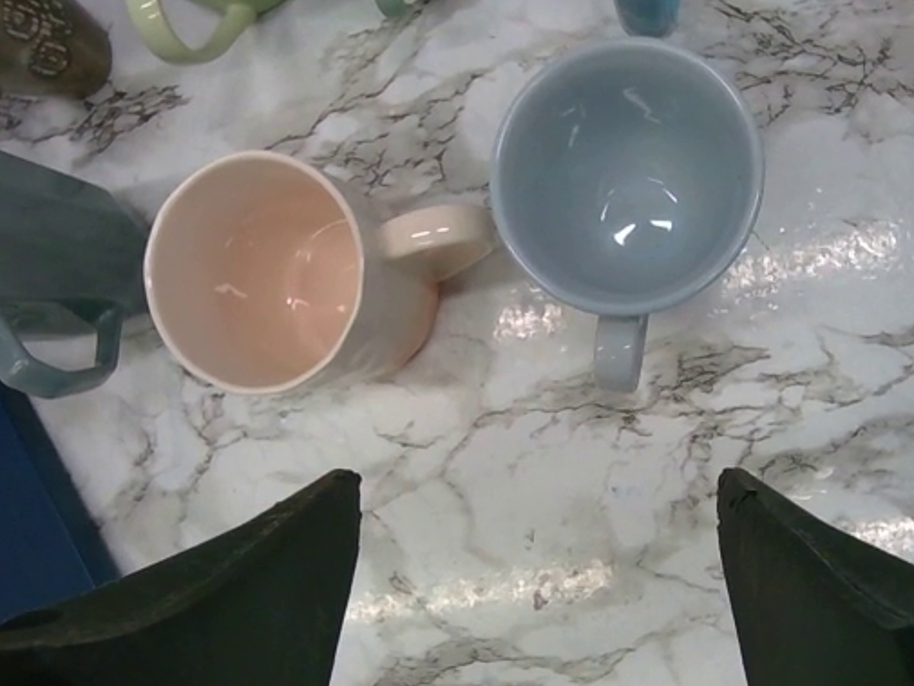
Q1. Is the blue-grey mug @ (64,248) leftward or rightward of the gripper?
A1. left

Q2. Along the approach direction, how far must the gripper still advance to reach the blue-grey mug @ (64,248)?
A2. 15.1 centimetres

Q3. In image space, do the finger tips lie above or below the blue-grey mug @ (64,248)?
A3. below

